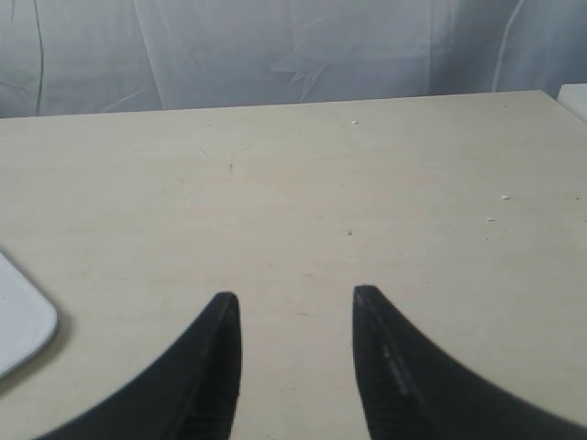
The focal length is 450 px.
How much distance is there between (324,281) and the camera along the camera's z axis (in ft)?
1.154

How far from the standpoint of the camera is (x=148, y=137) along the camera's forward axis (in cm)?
56.3

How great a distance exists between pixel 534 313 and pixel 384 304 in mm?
268

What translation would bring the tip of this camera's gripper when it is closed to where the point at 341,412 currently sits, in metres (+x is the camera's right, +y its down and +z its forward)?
(0.027, 0.091, 0.146)

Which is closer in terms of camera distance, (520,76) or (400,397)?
(400,397)

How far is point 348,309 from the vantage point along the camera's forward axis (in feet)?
1.080

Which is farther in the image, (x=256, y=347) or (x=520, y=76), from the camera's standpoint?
(x=520, y=76)

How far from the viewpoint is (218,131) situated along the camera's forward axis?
0.572m

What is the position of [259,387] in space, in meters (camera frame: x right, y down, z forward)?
(-0.021, 0.116, 0.282)

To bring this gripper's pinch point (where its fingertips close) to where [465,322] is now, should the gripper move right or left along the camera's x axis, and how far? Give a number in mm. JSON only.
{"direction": "right", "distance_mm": 118}

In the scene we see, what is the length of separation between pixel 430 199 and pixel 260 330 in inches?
8.41

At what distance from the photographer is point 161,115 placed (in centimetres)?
61.7

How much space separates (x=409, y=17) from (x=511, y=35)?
14.3cm

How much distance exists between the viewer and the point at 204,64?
681 millimetres

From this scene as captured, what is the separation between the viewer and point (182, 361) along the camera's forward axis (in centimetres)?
8.2

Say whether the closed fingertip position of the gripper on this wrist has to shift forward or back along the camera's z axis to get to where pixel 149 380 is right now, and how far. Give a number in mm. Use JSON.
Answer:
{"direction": "back", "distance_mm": 43}

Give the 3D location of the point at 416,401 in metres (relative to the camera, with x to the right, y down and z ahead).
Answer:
(0.018, 0.029, 0.066)

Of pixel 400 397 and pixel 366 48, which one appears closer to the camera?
pixel 400 397

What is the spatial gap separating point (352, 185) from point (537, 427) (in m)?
0.406

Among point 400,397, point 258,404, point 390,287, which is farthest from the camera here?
point 390,287

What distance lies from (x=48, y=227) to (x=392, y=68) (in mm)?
496

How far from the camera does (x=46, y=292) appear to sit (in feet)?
1.162

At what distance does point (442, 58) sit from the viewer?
653 mm

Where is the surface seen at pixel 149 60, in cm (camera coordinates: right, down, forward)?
(-21.6, -21.1, 68.5)

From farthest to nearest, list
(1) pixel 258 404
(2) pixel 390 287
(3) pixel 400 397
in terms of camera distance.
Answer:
(2) pixel 390 287
(1) pixel 258 404
(3) pixel 400 397

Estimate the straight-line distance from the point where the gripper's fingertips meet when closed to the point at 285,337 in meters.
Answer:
0.200

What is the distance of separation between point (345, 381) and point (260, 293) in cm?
9.5
